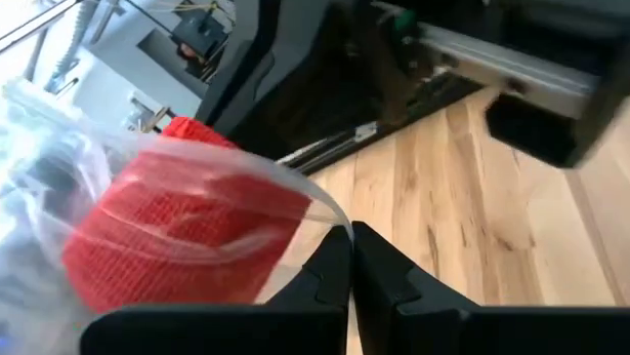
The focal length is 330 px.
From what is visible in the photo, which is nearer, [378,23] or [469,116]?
[378,23]

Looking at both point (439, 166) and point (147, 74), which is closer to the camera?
point (439, 166)

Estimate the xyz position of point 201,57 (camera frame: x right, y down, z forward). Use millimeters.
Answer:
(-1318, -1384, 3876)

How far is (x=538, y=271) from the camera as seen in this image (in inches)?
12.50

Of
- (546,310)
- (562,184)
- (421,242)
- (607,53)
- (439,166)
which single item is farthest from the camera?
(439,166)

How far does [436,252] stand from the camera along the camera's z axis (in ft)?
1.350

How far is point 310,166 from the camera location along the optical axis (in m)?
0.763

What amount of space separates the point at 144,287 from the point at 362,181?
54.5cm

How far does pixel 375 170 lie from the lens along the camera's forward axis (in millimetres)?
604

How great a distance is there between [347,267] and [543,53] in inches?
2.82

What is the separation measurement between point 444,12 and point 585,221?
0.327 metres

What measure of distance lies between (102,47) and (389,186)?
5189 millimetres

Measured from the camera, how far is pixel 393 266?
7.2cm

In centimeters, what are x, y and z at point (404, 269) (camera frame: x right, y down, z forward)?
(1.9, 2.0, 7.0)

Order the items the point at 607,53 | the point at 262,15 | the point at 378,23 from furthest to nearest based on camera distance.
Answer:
the point at 262,15
the point at 378,23
the point at 607,53

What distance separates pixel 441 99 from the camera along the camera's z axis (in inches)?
22.31

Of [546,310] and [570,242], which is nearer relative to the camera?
[546,310]

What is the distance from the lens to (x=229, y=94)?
0.116 metres

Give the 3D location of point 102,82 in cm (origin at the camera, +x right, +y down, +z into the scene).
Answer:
(-282.6, -126.2, 445.2)

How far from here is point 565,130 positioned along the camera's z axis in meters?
0.097

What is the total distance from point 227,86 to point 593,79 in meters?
0.103

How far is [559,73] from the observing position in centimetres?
7.8

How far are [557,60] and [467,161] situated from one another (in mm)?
415
